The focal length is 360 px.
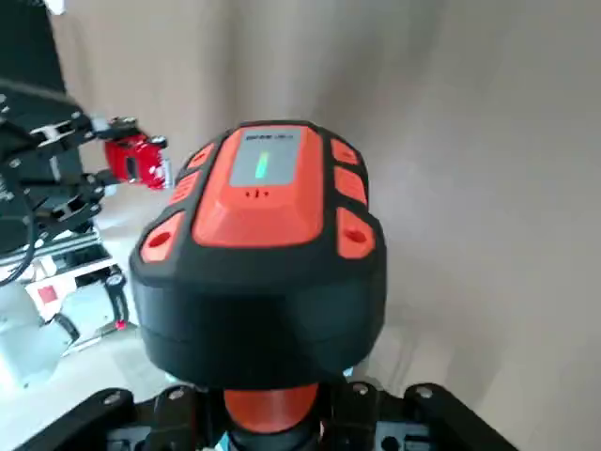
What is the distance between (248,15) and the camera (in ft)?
1.521

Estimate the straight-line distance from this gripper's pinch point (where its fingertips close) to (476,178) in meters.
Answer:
0.245

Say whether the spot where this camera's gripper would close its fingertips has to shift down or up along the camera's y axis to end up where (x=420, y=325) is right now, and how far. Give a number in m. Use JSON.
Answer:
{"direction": "down", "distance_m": 0.056}

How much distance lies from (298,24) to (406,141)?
188 millimetres

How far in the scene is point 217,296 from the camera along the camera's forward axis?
7.9 cm

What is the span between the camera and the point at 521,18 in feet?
0.842

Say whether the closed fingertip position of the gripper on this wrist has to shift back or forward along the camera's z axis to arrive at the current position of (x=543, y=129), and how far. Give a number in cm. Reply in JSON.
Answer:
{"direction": "forward", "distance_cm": 11.1}

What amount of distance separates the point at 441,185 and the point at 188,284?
0.307 meters

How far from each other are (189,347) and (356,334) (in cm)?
3.9

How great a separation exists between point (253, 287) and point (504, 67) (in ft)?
0.945

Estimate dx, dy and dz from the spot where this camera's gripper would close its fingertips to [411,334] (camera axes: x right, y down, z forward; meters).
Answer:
(0.137, 0.071, 0.266)

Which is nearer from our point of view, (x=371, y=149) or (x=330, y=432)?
(x=330, y=432)

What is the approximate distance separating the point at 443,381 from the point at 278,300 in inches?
15.71

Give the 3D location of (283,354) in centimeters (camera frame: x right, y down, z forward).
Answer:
(-0.4, 2.9, 8.2)

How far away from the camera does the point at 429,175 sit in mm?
345

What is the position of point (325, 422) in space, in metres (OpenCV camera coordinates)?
(0.008, 0.064, 0.119)

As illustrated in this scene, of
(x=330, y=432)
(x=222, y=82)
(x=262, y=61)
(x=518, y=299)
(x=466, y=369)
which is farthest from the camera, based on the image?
(x=222, y=82)

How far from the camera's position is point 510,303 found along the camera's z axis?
0.324 metres

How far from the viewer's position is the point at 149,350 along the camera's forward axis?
0.289 feet

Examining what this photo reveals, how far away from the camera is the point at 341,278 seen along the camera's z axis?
0.081 metres

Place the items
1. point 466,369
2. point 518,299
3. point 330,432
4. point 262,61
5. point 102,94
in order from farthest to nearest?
point 102,94 > point 262,61 > point 466,369 > point 518,299 > point 330,432

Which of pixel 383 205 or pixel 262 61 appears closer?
pixel 383 205

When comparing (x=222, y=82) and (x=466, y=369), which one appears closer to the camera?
(x=466, y=369)

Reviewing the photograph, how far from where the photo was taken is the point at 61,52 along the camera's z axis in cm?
117.8

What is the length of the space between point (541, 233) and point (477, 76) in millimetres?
136

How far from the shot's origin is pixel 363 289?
3.29 inches

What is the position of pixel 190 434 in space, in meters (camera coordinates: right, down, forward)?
(-0.030, 0.056, 0.097)
